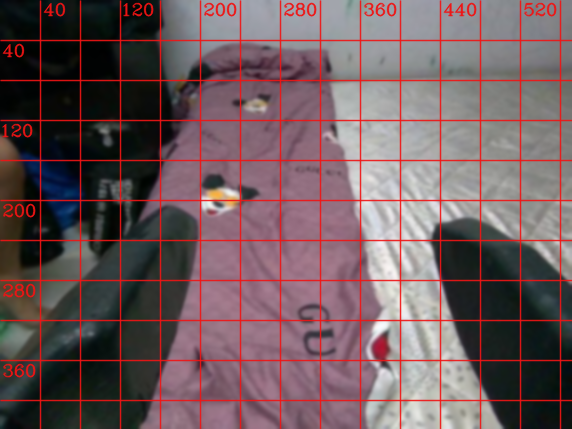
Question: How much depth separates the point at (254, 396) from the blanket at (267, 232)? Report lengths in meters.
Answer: about 0.287 meters

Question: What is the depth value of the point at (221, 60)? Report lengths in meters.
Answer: about 1.226 meters

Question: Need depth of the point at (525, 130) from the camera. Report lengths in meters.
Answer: about 0.955 meters

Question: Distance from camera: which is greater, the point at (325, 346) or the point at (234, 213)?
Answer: the point at (234, 213)

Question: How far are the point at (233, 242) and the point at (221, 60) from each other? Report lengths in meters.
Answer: about 0.834 meters

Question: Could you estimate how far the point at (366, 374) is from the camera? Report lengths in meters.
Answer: about 0.420 meters

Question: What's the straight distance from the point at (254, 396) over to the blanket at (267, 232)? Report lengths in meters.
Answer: about 0.321 meters

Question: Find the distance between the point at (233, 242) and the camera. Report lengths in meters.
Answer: about 0.627 meters

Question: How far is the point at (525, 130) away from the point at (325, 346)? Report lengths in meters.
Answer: about 0.853 meters

